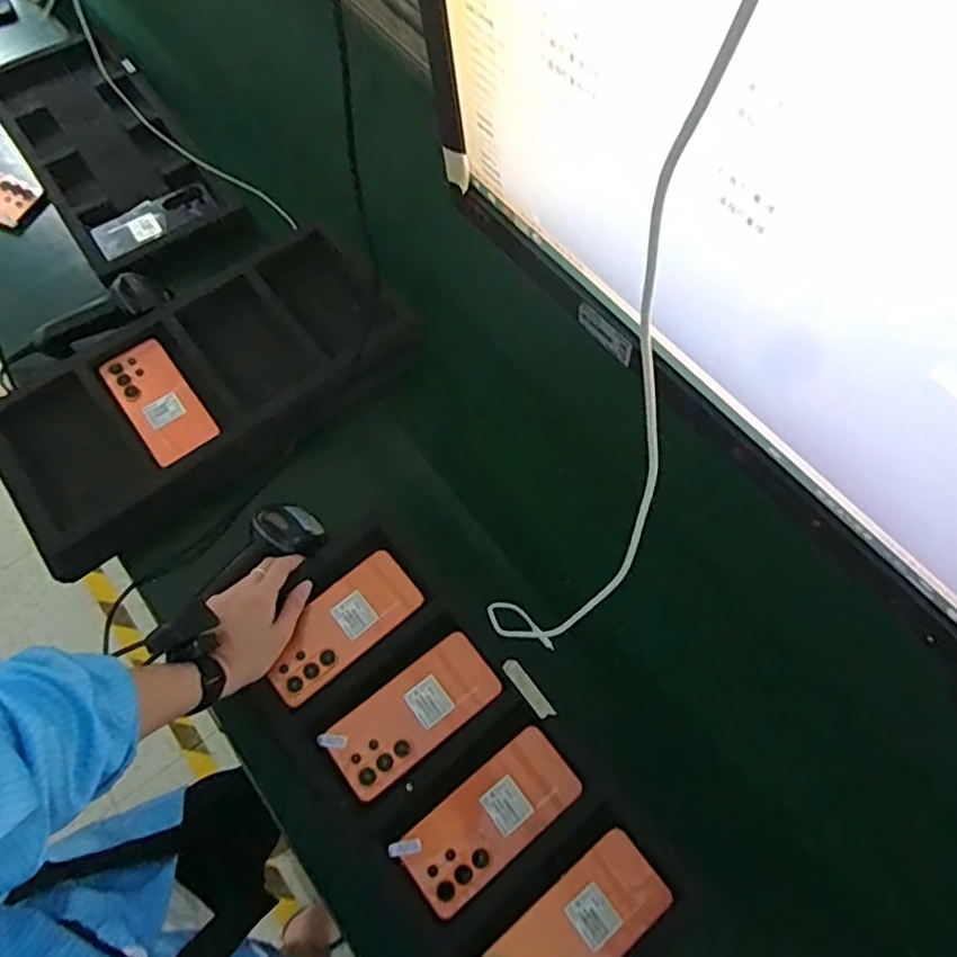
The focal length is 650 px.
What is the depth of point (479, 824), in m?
0.593
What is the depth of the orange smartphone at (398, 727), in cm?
63.7
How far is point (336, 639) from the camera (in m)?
0.666
